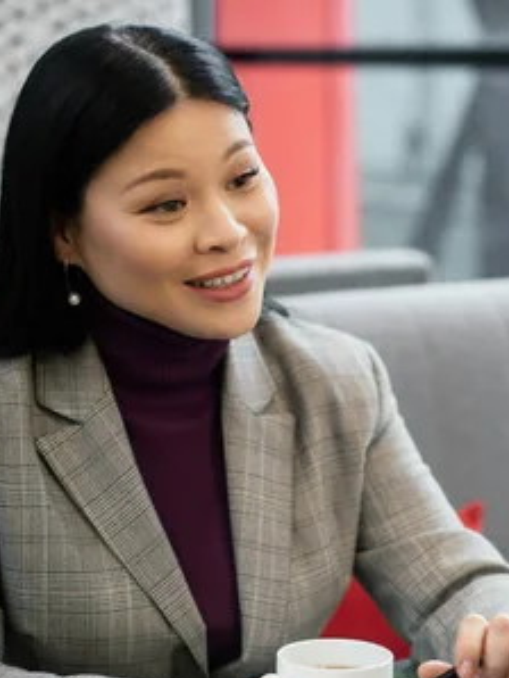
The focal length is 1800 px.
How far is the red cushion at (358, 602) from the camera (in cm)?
202.5
